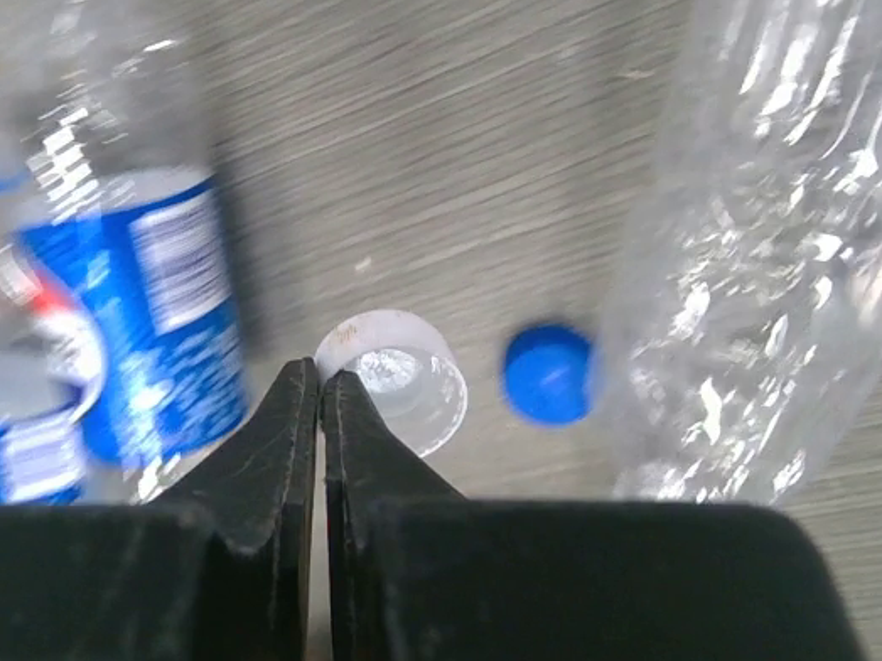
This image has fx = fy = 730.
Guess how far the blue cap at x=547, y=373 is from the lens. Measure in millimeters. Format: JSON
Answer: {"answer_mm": 222}
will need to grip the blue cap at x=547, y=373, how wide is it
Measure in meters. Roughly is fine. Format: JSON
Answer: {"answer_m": 0.03}
